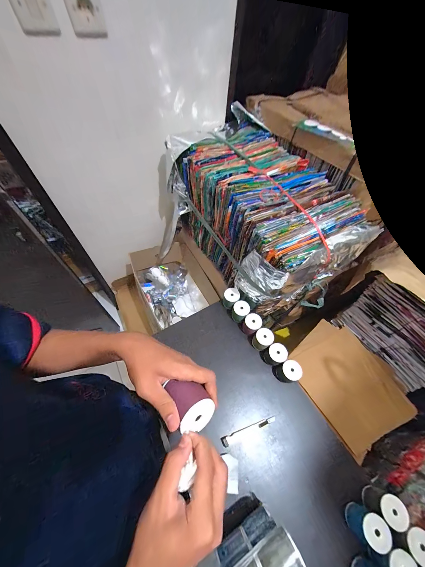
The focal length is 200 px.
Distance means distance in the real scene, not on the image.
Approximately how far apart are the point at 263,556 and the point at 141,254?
3.609 feet

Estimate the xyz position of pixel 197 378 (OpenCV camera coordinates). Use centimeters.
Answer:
(-2.1, 13.3, 28.0)

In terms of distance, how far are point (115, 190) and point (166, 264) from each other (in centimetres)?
51.3

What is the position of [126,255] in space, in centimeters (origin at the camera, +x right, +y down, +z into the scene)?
(-48.2, -15.4, 111.4)

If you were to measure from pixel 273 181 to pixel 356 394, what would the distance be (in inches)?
31.47

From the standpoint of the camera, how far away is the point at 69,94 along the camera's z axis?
1.099ft

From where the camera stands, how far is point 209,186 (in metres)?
0.624

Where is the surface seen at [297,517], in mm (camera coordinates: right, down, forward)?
(200, 551, 471)

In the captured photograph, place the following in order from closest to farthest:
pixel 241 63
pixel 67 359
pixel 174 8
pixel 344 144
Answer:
pixel 67 359
pixel 174 8
pixel 344 144
pixel 241 63

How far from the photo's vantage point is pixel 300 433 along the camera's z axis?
0.545 metres

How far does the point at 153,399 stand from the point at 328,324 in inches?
33.77

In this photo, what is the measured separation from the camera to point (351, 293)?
1.235 meters

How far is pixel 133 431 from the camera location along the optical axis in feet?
1.146

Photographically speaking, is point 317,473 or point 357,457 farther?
point 357,457

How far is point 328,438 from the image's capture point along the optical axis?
530 millimetres

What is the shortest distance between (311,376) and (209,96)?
1.132m

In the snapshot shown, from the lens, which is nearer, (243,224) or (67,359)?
(67,359)

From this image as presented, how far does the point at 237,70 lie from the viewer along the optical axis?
2.386 feet

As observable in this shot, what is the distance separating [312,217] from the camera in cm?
55.1

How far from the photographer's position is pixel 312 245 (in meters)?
0.525

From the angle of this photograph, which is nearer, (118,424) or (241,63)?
(118,424)

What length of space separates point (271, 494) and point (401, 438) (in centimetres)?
64.2

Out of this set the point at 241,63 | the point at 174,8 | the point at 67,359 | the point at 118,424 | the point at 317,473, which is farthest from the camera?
the point at 241,63
